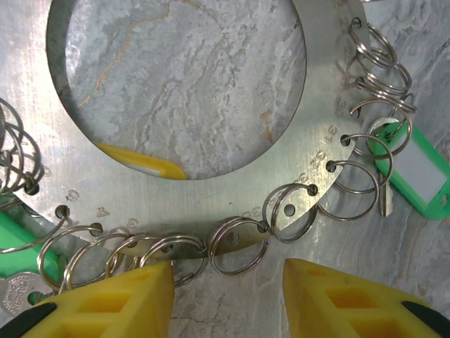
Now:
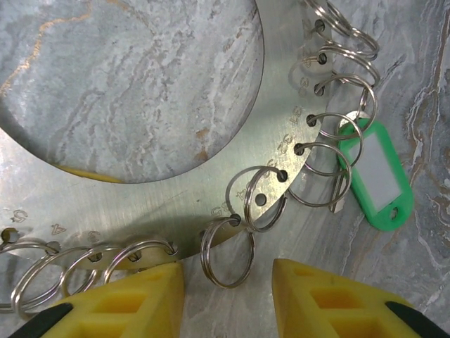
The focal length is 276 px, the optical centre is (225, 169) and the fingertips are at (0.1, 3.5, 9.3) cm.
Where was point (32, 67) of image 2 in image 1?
[123, 61]
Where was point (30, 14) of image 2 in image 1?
[122, 16]
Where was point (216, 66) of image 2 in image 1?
[276, 54]
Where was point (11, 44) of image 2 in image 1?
[107, 42]
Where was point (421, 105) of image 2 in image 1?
out of view
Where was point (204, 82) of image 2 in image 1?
[267, 68]
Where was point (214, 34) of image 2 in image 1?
[274, 26]
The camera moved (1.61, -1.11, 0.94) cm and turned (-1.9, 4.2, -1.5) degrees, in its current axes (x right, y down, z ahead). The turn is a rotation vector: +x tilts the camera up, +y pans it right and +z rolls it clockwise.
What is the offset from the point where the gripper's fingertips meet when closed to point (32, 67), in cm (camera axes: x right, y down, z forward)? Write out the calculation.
Same point in image 1: (123, 61)
Lens distortion: small
Without the rotation = (123, 61) rotated by (1.9, -4.2, 1.5) degrees = (101, 44)
Shift in x = 101 - 32 = 69 px
Pixels from centre = 101 - 225 = -124 px
Depth = (focal length × move right - pixels from centre × move ahead) / shift = (276 × 1.61 - (-124) × 0.94) / 69 = (444.36 - (-116.56)) / 69 = 560.92 / 69 = 8.1 cm
Right of the camera = (x - centre x) × depth / focal length = (32 - 225) × 8.1 / 276 = -5.7 cm
Down from the camera = (y - centre y) × depth / focal length = (67 - 169) × 8.1 / 276 = -3.0 cm
Offset = (right, down, depth) - fingertips = (-5.7, -3.0, 8.1) - (0.1, 3.5, 9.3) = (-5.8, -6.5, -1.2) cm
If I closed now, would that point be between the fingertips? no
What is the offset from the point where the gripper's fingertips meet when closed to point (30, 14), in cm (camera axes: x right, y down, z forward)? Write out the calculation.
Same point in image 1: (122, 16)
Lens distortion: small
Without the rotation = (122, 16) rotated by (1.9, -4.2, 1.5) degrees = (100, -4)
Shift in x = 100 - 30 = 70 px
Pixels from centre = 100 - 225 = -125 px
Depth = (focal length × move right - pixels from centre × move ahead) / shift = (276 × 1.61 - (-125) × 0.94) / 70 = (444.36 - (-117.5)) / 70 = 561.86 / 70 = 8.0 cm
Right of the camera ≈ -5.8 cm
Down from the camera ≈ -4.6 cm
Offset = (right, down, depth) - fingertips = (-5.8, -4.6, 8.0) - (0.1, 3.5, 9.3) = (-5.9, -8.1, -1.3) cm
If I closed now, would that point be between the fingertips? no
